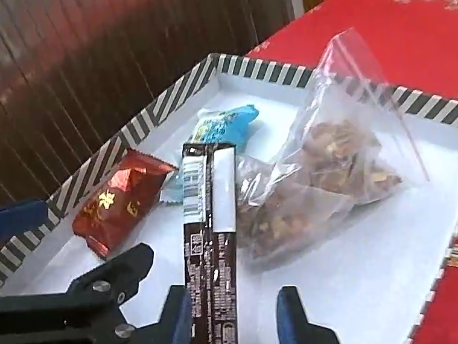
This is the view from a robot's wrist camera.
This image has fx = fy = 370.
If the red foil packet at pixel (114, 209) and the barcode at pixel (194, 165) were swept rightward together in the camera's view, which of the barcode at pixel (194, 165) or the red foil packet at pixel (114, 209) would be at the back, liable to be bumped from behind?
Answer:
The red foil packet
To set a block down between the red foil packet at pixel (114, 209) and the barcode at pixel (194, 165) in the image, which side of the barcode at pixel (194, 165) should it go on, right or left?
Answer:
Left
